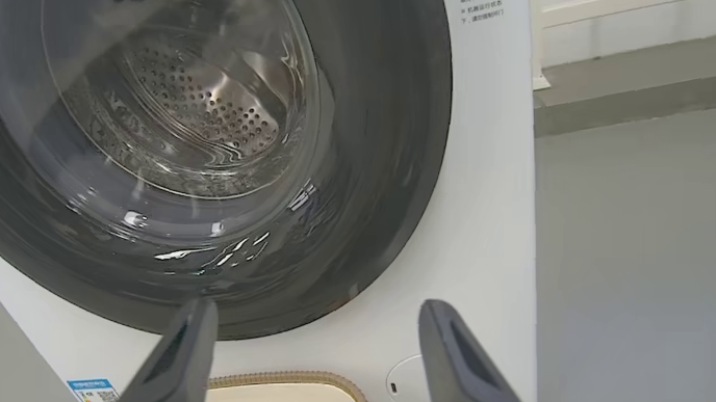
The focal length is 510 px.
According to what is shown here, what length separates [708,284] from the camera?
0.721 meters

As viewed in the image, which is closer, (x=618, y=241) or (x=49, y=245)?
(x=49, y=245)

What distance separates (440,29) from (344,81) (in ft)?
0.236

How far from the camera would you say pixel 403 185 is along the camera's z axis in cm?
38.1

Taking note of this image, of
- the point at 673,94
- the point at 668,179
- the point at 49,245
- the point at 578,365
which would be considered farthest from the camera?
the point at 673,94

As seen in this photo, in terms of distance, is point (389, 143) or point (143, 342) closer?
point (389, 143)

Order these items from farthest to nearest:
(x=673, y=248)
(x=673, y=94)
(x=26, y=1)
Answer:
(x=673, y=94)
(x=673, y=248)
(x=26, y=1)

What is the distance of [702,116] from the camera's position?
1112mm

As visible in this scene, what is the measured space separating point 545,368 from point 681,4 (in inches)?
37.91

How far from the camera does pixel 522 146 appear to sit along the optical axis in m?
0.413

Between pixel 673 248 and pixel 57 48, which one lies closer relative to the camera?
pixel 57 48

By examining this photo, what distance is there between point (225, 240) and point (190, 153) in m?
0.091

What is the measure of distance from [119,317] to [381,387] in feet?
0.948

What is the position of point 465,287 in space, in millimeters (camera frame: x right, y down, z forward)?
(96, 79, 487)

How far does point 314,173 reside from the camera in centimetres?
43.4

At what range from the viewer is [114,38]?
0.427 metres

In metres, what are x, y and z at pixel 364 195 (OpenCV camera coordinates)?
(0.003, -0.004, 0.394)

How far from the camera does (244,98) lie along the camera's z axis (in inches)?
17.89

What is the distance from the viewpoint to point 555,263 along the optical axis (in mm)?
817

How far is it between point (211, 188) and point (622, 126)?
0.954 m

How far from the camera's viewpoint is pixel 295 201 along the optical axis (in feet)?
1.468

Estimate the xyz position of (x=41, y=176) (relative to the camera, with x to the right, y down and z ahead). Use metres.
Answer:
(-0.294, -0.024, 0.452)

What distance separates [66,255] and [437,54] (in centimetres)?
37.7
